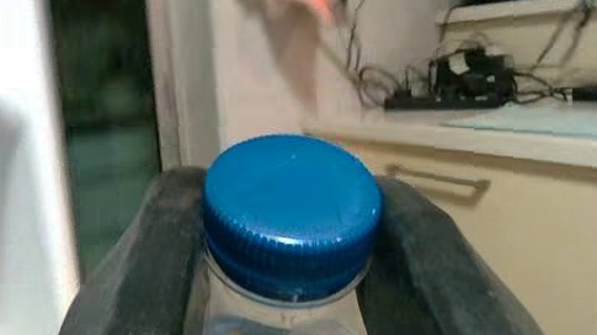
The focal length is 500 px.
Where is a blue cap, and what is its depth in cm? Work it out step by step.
Position in the image: (293, 207)
Edge pixels: (204, 218), (378, 218)
Apparent size = 378 − 204 = 174 px
Physical size ≈ 2.6 cm
Depth = focal length × physical size ÷ apparent size = 500 × 2.6 ÷ 174 = 7.5 cm
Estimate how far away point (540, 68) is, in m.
1.142
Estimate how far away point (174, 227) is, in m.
0.071
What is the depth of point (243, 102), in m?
0.951
